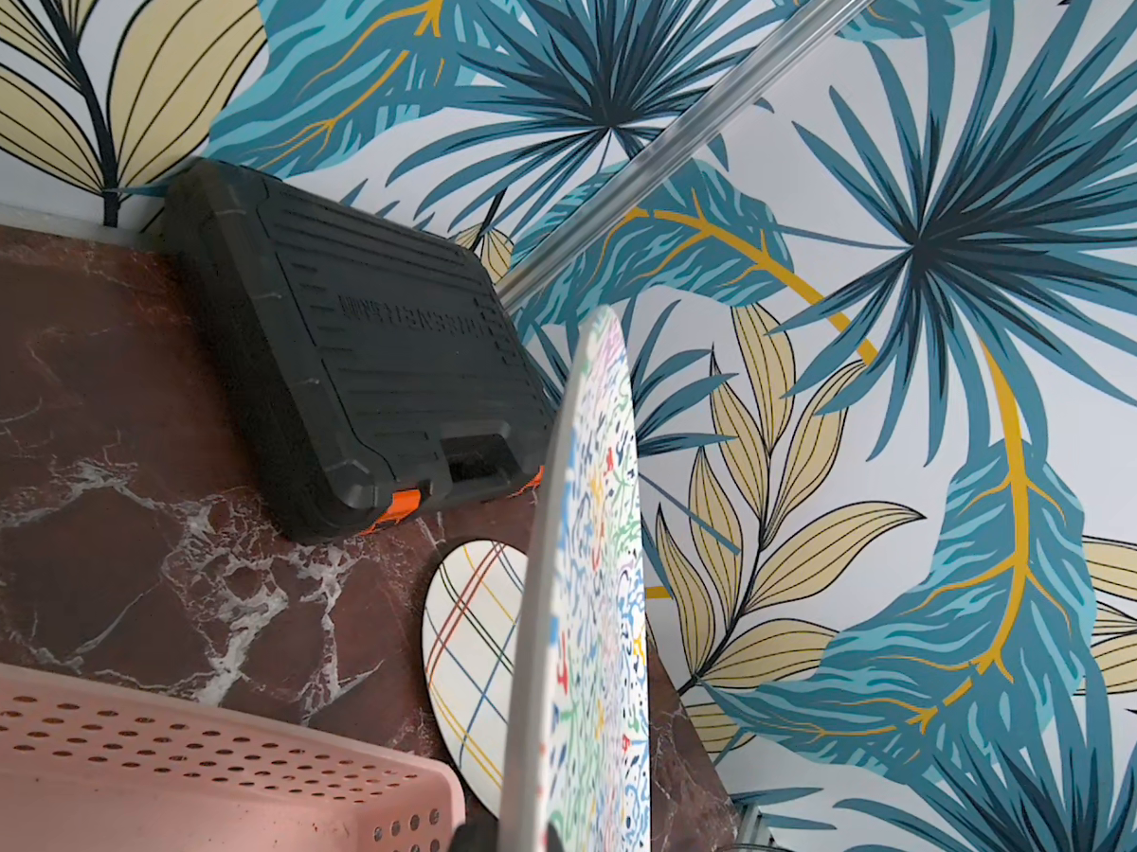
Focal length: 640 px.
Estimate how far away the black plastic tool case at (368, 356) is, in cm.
50.6
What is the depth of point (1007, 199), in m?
0.63
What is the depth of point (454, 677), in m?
0.52
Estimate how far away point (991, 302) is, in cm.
64.5
